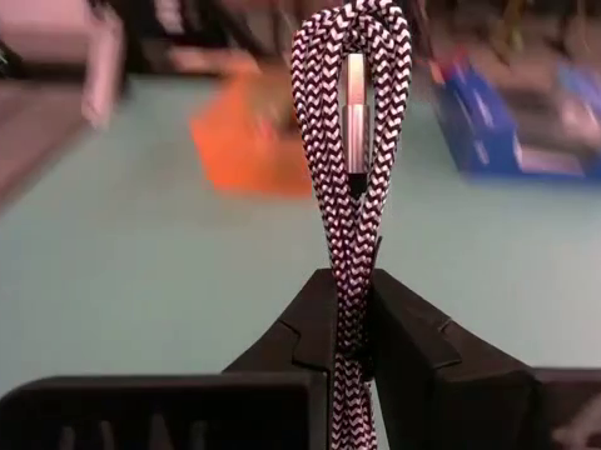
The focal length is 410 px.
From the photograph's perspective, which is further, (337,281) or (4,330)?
(4,330)

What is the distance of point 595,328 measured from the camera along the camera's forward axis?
0.261 metres

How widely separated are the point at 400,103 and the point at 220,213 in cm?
28.9

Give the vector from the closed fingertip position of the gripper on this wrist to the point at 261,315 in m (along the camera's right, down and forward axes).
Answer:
(-0.042, 0.043, 0.168)

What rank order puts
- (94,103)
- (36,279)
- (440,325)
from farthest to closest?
(94,103)
(36,279)
(440,325)

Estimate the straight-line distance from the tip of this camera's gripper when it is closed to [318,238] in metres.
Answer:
0.227

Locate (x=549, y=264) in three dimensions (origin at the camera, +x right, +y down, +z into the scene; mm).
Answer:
(195, 31, 308)

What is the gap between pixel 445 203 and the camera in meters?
0.371

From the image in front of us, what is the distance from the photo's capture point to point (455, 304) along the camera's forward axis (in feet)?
0.918

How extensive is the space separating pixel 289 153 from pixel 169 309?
6.37 inches

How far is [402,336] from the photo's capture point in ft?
0.228

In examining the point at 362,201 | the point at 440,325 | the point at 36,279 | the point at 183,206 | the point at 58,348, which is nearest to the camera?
the point at 440,325

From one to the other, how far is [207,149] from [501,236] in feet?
0.866

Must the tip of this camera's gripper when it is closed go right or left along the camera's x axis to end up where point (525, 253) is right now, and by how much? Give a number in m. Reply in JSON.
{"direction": "right", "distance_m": 0.166}

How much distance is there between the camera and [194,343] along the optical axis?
26.0 cm

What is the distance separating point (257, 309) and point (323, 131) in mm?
208

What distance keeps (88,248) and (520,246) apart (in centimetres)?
34.8

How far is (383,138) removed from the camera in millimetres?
90

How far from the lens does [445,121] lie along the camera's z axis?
452mm

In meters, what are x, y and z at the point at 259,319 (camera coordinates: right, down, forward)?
(-0.027, 0.063, 0.274)

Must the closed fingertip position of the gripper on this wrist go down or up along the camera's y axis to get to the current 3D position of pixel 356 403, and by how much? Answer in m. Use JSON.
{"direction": "down", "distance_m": 0.023}

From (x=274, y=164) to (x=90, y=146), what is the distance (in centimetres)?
22.7

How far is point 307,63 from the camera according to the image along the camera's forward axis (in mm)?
90

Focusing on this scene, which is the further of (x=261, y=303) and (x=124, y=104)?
(x=124, y=104)

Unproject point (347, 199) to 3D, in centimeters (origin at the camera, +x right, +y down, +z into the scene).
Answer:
(1.1, -0.6, 9.3)

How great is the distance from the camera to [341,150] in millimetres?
91

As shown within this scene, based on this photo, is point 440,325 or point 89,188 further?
point 89,188
